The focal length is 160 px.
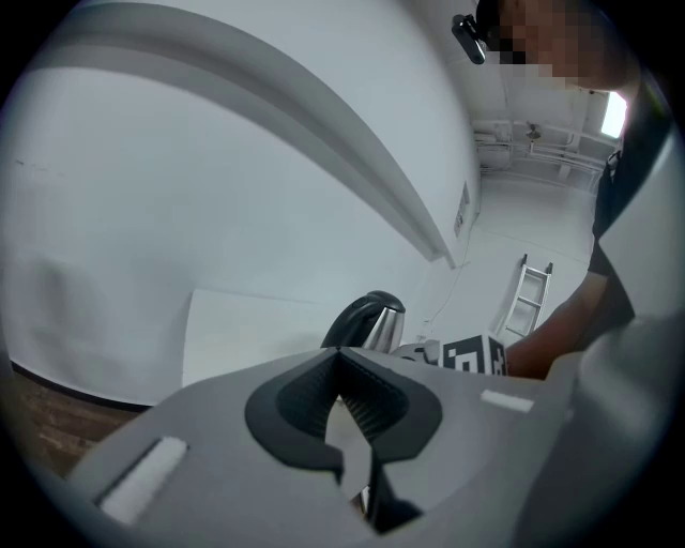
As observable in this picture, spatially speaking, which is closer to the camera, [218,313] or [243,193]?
[218,313]

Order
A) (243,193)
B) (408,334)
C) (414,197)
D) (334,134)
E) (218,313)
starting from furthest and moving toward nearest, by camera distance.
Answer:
(408,334), (414,197), (334,134), (243,193), (218,313)

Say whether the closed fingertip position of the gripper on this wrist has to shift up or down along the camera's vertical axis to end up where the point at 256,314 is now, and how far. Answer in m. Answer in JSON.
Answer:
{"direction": "down", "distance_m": 0.079}

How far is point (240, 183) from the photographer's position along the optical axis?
426 millimetres

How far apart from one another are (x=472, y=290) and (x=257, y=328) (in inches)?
94.79

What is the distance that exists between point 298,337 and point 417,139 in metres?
1.020

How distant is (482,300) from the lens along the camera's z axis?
1676 mm

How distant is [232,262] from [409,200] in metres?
0.918

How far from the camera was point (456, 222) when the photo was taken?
1346 mm

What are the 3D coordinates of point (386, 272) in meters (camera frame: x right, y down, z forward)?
(0.326, 0.001, 1.087)

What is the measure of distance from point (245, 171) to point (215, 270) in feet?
1.103

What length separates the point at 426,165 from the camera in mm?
733

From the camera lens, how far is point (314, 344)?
45.4 cm

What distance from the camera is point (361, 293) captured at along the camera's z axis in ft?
3.224

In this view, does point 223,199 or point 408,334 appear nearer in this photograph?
point 223,199

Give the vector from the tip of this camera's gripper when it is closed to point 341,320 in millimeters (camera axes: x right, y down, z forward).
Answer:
(-4, 34, 174)

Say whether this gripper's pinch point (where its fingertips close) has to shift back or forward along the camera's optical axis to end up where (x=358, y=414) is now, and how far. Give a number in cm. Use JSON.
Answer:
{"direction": "back", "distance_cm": 3.0}

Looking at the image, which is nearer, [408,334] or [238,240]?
[238,240]

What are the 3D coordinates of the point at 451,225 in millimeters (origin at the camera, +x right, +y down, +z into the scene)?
(991, -418, 1243)

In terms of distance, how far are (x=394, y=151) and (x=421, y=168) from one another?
270 millimetres

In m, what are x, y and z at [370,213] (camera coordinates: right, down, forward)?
(0.163, -0.308, 0.810)

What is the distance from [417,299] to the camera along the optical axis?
165.3cm

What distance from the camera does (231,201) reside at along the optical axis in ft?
1.414

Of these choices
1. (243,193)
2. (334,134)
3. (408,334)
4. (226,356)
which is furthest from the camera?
(408,334)

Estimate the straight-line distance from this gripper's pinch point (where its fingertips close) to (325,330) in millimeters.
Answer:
490

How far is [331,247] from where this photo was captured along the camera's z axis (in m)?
0.730

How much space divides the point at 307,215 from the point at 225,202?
0.297 meters
